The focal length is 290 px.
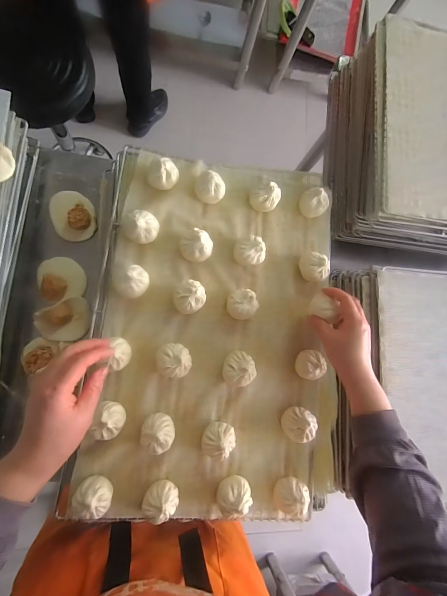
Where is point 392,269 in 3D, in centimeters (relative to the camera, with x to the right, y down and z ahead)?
(29.6, -5.1, 51.3)

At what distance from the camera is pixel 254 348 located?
0.513 meters

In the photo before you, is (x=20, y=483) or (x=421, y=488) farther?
(x=421, y=488)

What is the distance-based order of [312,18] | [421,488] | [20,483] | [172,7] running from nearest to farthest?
[20,483]
[421,488]
[172,7]
[312,18]

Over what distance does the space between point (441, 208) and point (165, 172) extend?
49.7cm

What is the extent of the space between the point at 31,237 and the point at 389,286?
0.662 m

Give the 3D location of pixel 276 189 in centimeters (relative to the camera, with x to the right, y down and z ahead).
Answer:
(9.1, -18.8, 50.8)

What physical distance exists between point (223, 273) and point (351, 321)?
0.724 ft

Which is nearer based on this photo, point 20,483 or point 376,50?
point 20,483

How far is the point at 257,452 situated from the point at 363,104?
0.687 m

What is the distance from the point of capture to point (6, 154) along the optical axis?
1.503 ft

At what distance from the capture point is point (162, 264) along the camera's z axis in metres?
0.493

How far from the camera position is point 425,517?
1.000 ft

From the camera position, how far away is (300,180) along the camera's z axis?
0.568m

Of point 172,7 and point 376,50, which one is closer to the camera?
point 376,50

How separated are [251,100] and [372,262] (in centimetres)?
132.2

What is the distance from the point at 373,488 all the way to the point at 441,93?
2.273 ft

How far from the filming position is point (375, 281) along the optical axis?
0.517m

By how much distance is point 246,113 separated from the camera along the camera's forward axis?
1.594 metres

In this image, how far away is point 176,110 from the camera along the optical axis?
1.540 metres

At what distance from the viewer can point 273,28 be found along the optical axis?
1397 millimetres

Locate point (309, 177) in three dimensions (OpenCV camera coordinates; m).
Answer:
(0.174, -0.246, 0.595)

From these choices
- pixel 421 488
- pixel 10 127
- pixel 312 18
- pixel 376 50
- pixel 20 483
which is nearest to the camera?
pixel 20 483
